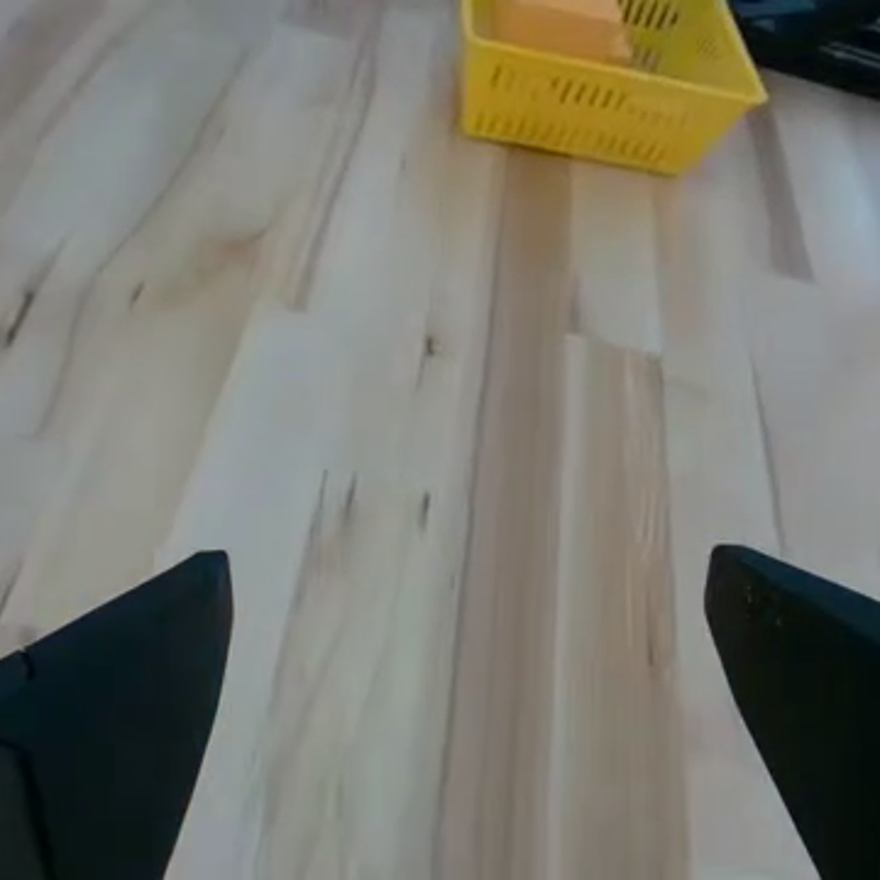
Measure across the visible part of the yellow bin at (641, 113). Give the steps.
Physical span ≈ 14.7 cm
Edge pixels: (465, 86), (761, 86)
Span in the image = 761 - 465 = 296 px
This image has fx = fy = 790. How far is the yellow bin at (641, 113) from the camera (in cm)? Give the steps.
Distance = focal length × physical span / span in the image = 790 × 14.7 / 296 = 39.2 cm
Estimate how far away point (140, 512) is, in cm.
25.8
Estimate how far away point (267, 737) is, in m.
0.226
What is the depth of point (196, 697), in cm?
9.2
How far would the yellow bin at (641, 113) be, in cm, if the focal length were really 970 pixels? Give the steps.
Distance = focal length × physical span / span in the image = 970 × 14.7 / 296 = 48.2 cm
